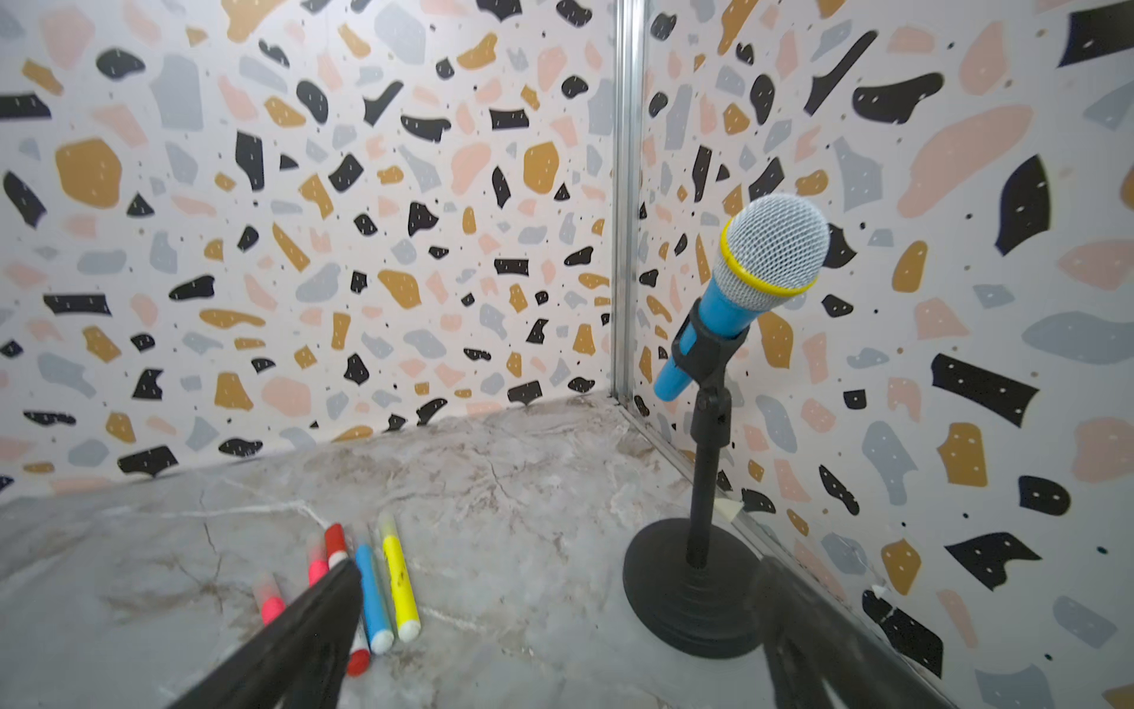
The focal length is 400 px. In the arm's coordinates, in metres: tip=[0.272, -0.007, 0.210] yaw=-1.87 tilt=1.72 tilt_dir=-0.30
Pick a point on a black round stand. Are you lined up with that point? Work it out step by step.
Black round stand: pixel (694, 584)
Spot straight below the gripper: below the picture
Offset right in the picture ~ 0.094 m
Offset up in the picture ~ 0.165 m
Picture right, in the arm's axes = (cos(yaw), sin(yaw)) = (cos(-1.87), sin(-1.87)) = (-0.295, -0.956)
Picture up, in the arm's axes = (-sin(yaw), cos(yaw)) = (0.956, -0.295)
Move = offset right * picture right + offset up * picture up = 0.094 * (-0.295, -0.956) + 0.165 * (0.956, -0.295) = (0.130, -0.139) m
New position = tip + move = (0.272, -0.007) + (0.130, -0.139) = (0.402, -0.146) m
Length of the move = sqrt(0.130**2 + (-0.139)**2) = 0.190 m
Lined up (within 0.02 m)? 0.190 >= 0.02, so no
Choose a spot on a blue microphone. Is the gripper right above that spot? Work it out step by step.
Blue microphone: pixel (766, 258)
Spot straight below the gripper: below the picture
Offset right in the picture ~ 0.100 m
Offset up in the picture ~ 0.121 m
Picture right, in the arm's axes = (cos(yaw), sin(yaw)) = (cos(-1.87), sin(-1.87)) = (-0.295, -0.956)
Picture up, in the arm's axes = (-sin(yaw), cos(yaw)) = (0.956, -0.295)
Move = offset right * picture right + offset up * picture up = 0.100 * (-0.295, -0.956) + 0.121 * (0.956, -0.295) = (0.086, -0.131) m
New position = tip + move = (0.272, -0.007) + (0.086, -0.131) = (0.358, -0.138) m
Length of the move = sqrt(0.086**2 + (-0.131)**2) = 0.157 m
Lined up (within 0.02 m)? 0.157 >= 0.02, so no
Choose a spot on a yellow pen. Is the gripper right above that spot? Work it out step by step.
Yellow pen: pixel (397, 584)
Spot straight below the gripper: below the picture
Offset right in the picture ~ -0.139 m
Offset up in the picture ~ 0.172 m
Picture right, in the arm's axes = (cos(yaw), sin(yaw)) = (cos(-1.87), sin(-1.87)) = (-0.295, -0.956)
Picture up, in the arm's axes = (-sin(yaw), cos(yaw)) = (0.956, -0.295)
Move = offset right * picture right + offset up * picture up = -0.139 * (-0.295, -0.956) + 0.172 * (0.956, -0.295) = (0.205, 0.082) m
New position = tip + move = (0.272, -0.007) + (0.205, 0.082) = (0.477, 0.075) m
Length of the move = sqrt(0.205**2 + 0.082**2) = 0.221 m
Lined up (within 0.02 m)? 0.221 >= 0.02, so no
